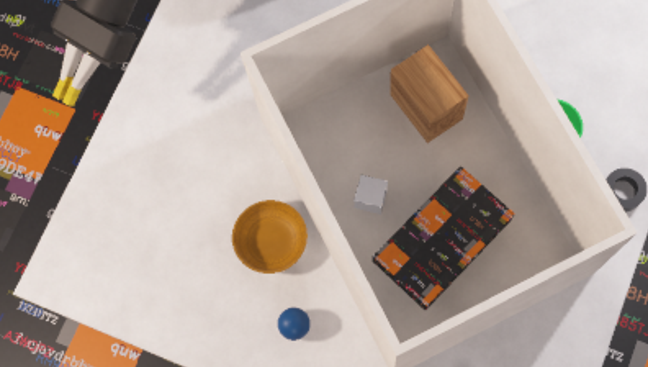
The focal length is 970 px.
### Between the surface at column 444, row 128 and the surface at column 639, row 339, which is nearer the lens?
The surface at column 444, row 128.

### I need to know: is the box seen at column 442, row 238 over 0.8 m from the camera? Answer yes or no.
Yes.

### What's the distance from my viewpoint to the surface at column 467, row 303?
1.26 m.

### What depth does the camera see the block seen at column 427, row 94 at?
1.26 m.

